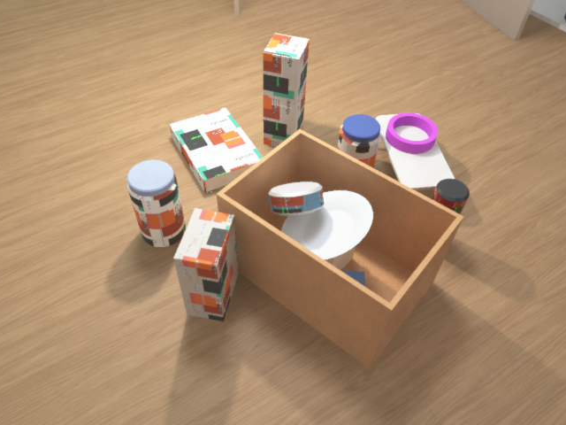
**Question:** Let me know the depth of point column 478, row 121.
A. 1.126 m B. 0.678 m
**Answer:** A. 1.126 m

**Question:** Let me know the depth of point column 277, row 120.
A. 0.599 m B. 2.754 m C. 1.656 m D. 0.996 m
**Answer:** D. 0.996 m

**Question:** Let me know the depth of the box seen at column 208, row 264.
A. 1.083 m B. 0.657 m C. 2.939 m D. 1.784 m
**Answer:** B. 0.657 m

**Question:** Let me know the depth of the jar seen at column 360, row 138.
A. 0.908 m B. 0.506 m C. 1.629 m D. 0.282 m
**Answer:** A. 0.908 m

